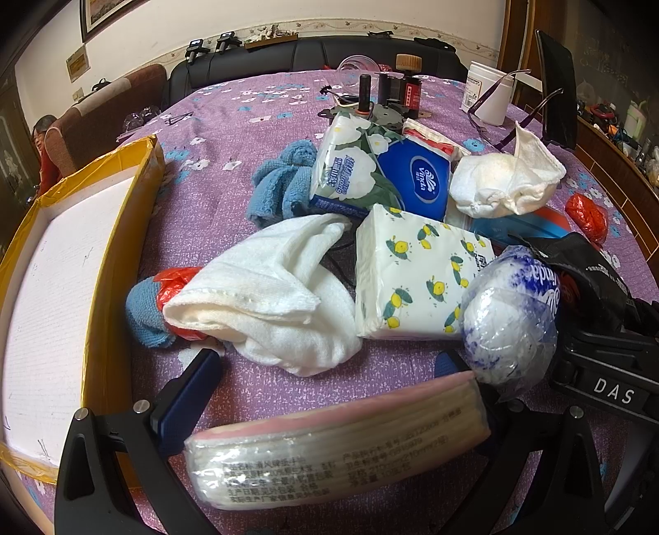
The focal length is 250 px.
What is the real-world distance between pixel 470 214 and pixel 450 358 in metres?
0.077

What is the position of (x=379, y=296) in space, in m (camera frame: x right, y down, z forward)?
(0.018, 0.007, 0.085)

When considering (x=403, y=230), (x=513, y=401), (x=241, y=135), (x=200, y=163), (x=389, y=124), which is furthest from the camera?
(x=241, y=135)

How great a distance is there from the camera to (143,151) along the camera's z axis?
198 mm

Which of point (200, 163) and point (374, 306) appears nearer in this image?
point (374, 306)

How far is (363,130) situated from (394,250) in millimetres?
69

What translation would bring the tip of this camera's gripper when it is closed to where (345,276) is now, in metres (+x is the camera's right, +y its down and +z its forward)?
(0.009, -0.035, 0.002)

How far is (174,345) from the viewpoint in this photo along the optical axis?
11.4cm

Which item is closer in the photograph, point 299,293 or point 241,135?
point 299,293

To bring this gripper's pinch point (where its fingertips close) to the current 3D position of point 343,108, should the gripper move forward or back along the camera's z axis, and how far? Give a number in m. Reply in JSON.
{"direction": "forward", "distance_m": 0.034}

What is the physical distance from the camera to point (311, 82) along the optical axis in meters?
0.419

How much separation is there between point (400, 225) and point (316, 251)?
0.122 feet

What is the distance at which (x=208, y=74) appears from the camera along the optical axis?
3.242 ft

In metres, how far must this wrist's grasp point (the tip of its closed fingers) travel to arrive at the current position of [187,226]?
0.132

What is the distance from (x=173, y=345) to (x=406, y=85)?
35.1 centimetres

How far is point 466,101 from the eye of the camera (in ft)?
1.050

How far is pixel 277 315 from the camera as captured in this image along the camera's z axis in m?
0.080

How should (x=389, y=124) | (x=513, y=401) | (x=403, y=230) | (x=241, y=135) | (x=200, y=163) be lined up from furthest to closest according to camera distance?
(x=241, y=135), (x=200, y=163), (x=389, y=124), (x=403, y=230), (x=513, y=401)

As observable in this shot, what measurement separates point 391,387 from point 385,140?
12.2 cm

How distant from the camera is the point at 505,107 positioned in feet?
0.926

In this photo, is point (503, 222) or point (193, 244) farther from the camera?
point (193, 244)

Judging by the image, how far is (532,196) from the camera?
0.086m

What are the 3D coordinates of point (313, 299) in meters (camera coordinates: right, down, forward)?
(-0.005, 0.007, 0.079)

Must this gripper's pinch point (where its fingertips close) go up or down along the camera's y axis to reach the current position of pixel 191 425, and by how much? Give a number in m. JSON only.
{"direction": "down", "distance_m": 0.020}

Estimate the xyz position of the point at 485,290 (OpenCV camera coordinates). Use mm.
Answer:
(55, 5, 77)

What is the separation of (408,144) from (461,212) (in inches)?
1.91

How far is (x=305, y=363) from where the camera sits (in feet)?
0.293
